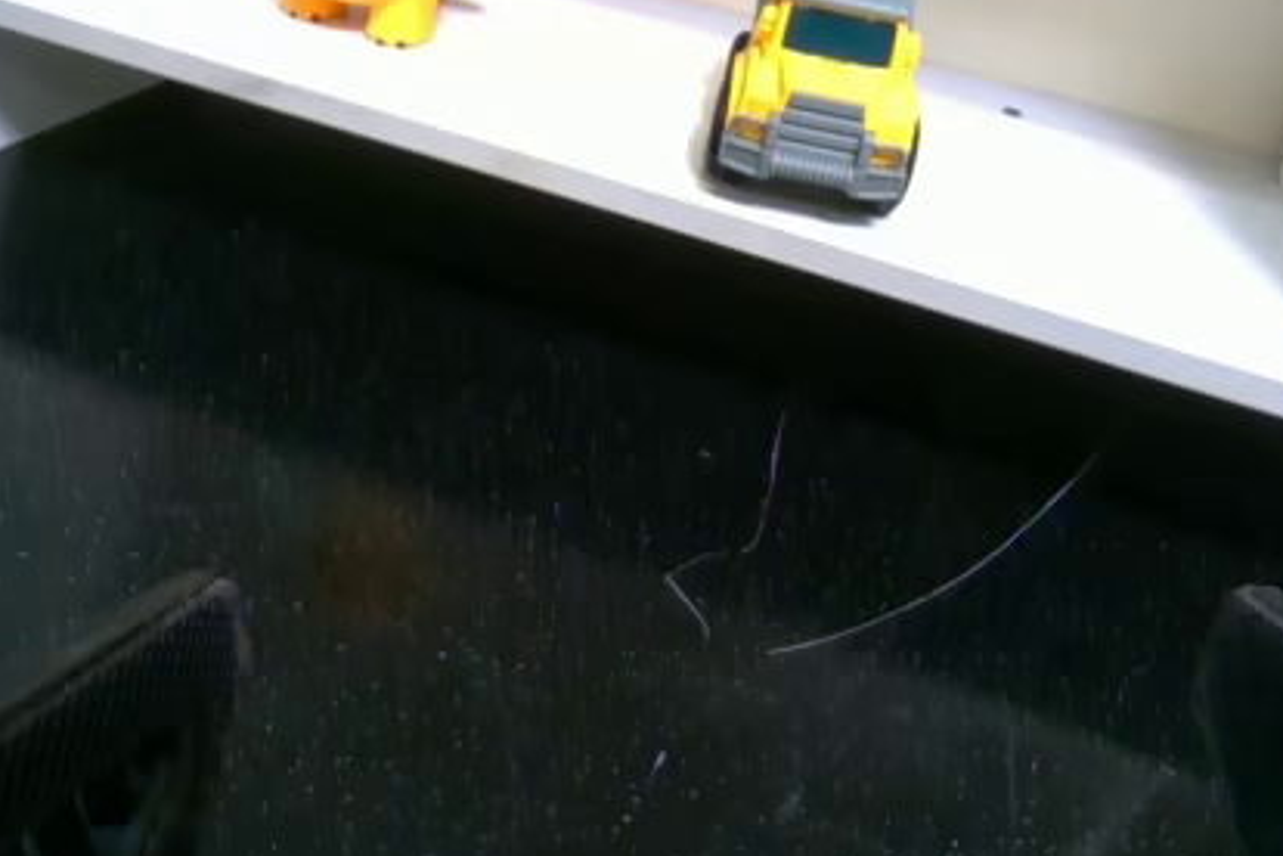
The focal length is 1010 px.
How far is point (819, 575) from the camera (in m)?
0.32
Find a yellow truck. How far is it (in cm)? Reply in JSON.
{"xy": [819, 94], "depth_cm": 28.7}
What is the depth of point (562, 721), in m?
0.26
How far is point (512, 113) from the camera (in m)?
0.34
